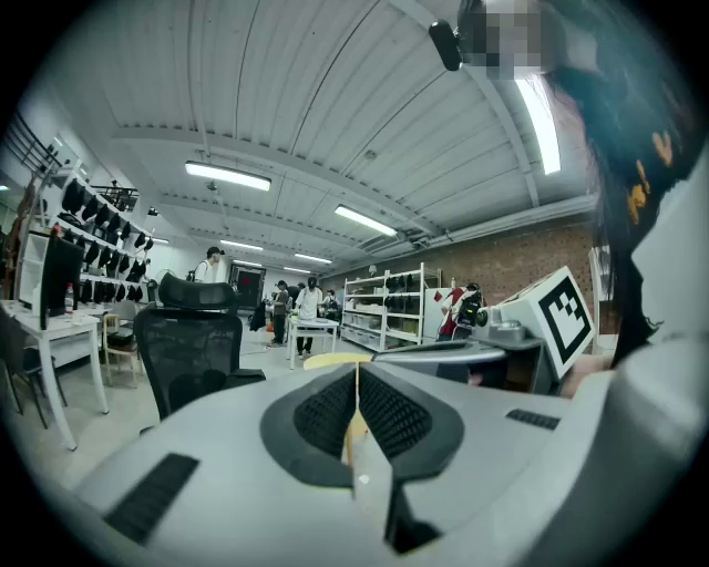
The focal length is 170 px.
Q: How far is the surface at (331, 323) from where the picture was taken?
A: 2.76 m.
Q: Does the camera see the surface at (460, 263) from a shorter distance than the surface at (349, 136)?
A: No.
Q: Between the surface at (390, 343) and the surface at (412, 219), how far is it?
A: 2.59 m.
